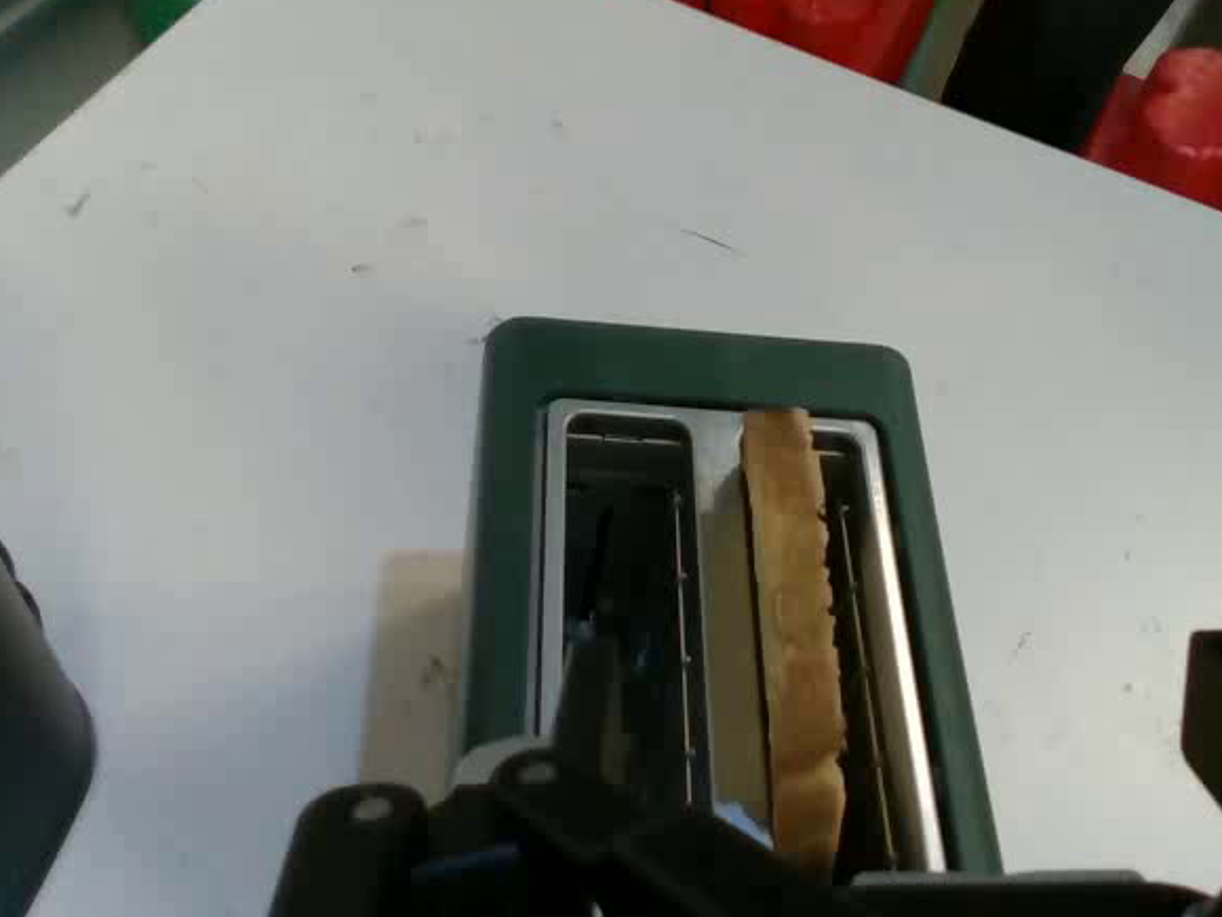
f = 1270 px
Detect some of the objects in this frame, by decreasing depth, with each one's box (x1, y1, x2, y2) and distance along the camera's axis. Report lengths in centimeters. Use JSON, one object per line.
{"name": "green toaster", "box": [461, 318, 1001, 881], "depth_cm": 38.7}
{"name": "green plastic object", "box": [464, 318, 1001, 873], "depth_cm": 35.8}
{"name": "bread slice", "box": [742, 409, 845, 873], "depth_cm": 28.6}

